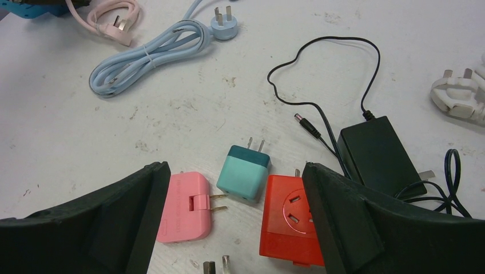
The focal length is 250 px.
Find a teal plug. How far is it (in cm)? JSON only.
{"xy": [245, 171], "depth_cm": 23.1}
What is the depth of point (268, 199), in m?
0.184
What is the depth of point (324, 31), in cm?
32.1
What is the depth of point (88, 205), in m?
0.081
